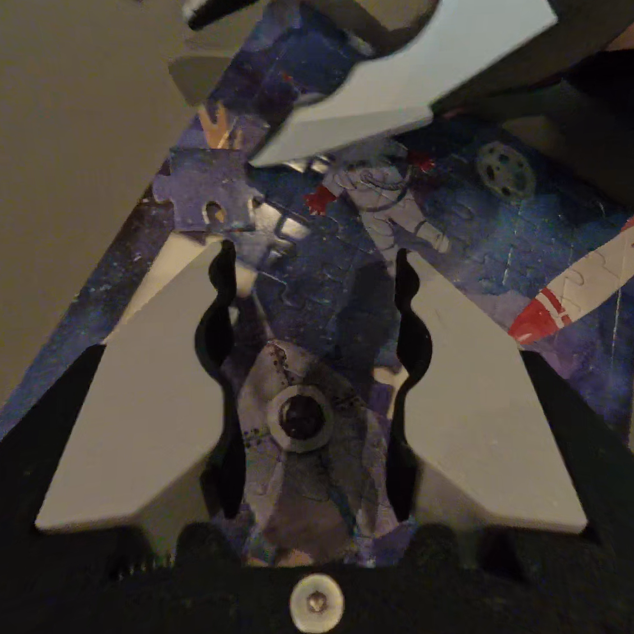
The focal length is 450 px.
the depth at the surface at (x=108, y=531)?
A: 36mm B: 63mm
B
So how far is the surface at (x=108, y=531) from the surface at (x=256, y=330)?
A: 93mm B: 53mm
A
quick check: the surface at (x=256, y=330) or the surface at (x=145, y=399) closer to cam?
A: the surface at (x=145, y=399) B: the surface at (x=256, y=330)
A
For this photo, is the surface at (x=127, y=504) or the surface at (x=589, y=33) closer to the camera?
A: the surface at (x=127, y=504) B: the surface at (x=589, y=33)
A
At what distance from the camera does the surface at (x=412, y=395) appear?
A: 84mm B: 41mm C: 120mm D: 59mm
A
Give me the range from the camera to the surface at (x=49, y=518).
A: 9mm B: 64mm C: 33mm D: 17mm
B
